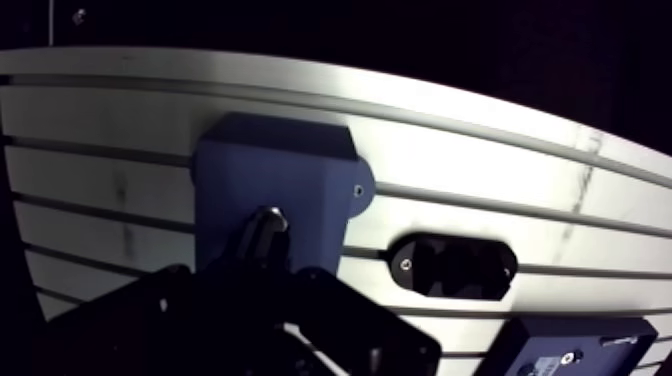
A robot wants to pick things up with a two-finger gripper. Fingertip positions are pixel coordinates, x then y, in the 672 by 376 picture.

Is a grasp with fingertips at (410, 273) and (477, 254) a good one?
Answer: No

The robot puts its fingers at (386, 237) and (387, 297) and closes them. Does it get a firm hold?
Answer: No

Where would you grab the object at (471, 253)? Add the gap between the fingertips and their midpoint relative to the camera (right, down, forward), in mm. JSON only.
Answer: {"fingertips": [[414, 307], [434, 226]], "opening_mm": 70, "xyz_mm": [66, 51, 266]}

